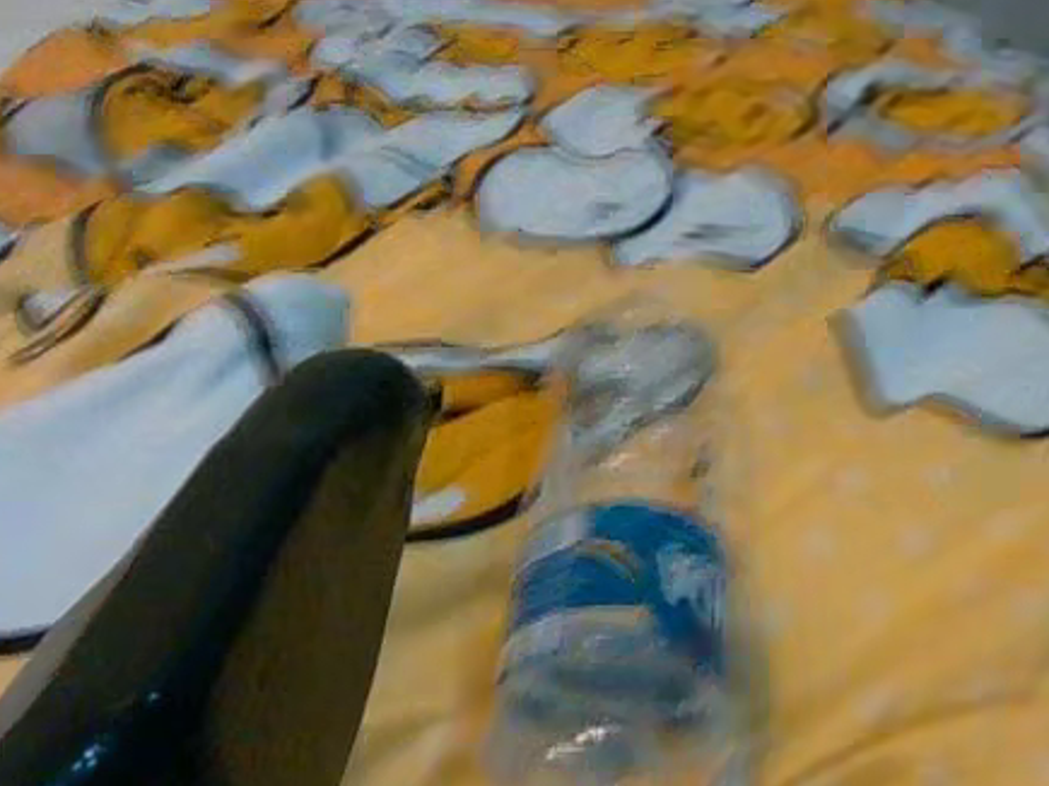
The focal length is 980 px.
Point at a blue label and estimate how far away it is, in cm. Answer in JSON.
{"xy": [633, 562], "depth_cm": 24.0}
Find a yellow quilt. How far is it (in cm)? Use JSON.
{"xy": [497, 126], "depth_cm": 61.2}
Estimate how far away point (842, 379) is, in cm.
37.8
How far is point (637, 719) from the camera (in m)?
0.221
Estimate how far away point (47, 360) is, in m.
0.308
